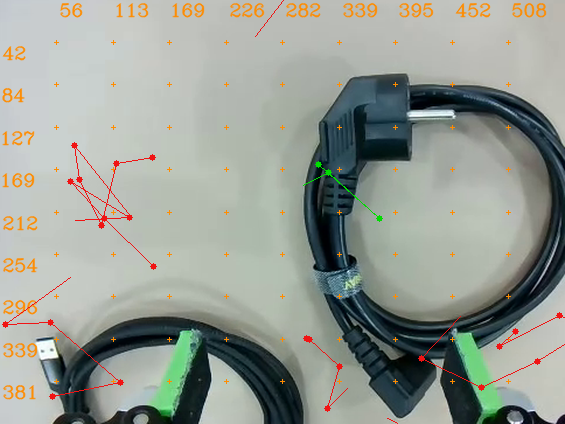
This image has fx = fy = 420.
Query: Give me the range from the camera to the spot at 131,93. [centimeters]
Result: It's roughly 19.3 cm from the lens.
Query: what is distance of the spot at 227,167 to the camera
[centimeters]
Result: About 20.0 cm.
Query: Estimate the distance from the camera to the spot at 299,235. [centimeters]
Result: Somewhere near 20.7 cm.
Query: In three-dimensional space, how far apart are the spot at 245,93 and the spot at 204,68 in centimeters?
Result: Around 2.4 cm, point to point.
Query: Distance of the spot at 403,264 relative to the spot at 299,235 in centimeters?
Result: About 5.6 cm.
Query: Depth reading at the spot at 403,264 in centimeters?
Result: Close to 20.9 cm.
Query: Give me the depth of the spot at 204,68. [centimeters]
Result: About 19.1 cm.
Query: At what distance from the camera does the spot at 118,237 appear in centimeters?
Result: It's 20.7 cm away.
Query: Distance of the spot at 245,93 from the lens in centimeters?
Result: Looks like 19.4 cm.
